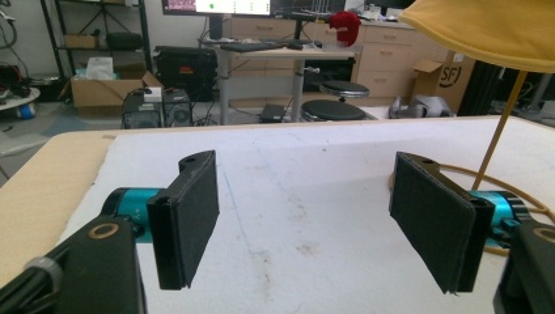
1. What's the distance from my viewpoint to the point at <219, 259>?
20.7 centimetres
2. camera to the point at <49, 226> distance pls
24.8 centimetres
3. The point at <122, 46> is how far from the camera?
246.0 centimetres
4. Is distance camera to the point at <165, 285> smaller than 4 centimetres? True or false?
false
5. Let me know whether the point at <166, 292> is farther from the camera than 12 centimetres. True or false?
true
